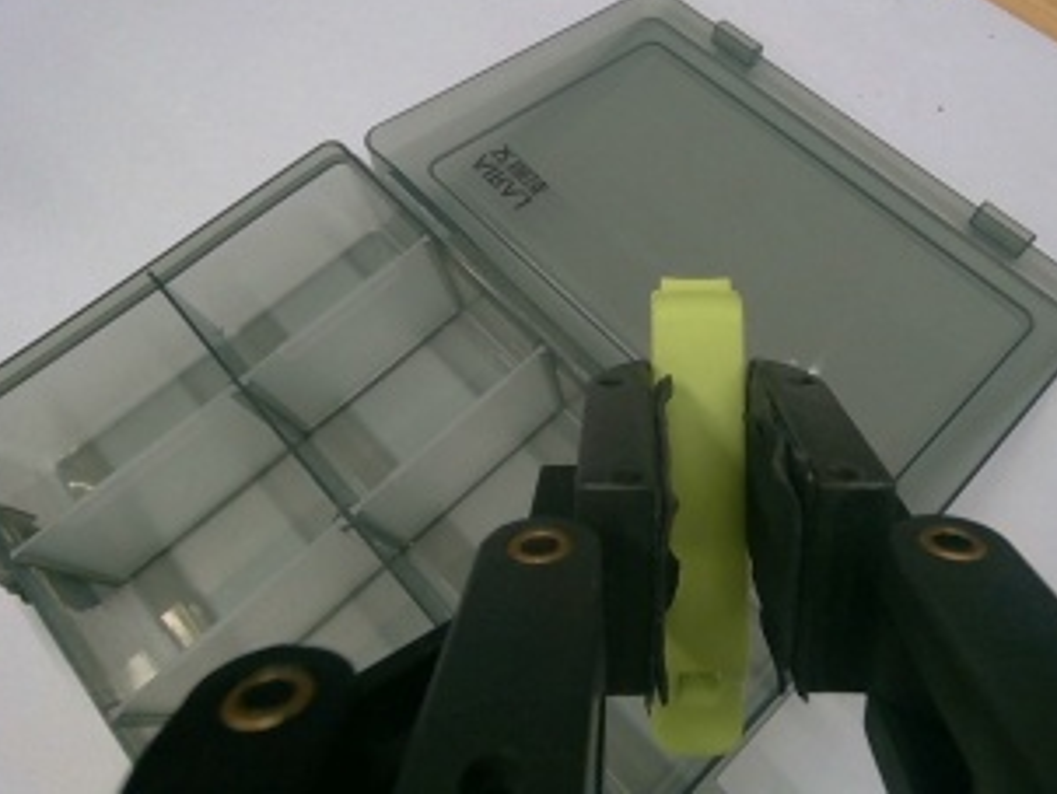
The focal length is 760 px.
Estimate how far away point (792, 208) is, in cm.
25.3
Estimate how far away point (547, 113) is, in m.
0.26
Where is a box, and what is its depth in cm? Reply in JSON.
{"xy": [190, 428], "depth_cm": 19.0}
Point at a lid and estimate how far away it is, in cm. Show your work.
Position in the image: (733, 218)
Edge pixels: (482, 74), (1004, 434)
Size in pixels = √((1004 − 482)² + (434 − 74)²) = 634 px
Physical size ≈ 20.5 cm
Distance from the camera = focal length × physical size / size in pixels = 760 × 20.5 / 634 = 24.6 cm
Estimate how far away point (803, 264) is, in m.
0.24
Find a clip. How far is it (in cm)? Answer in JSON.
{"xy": [698, 463], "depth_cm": 9.2}
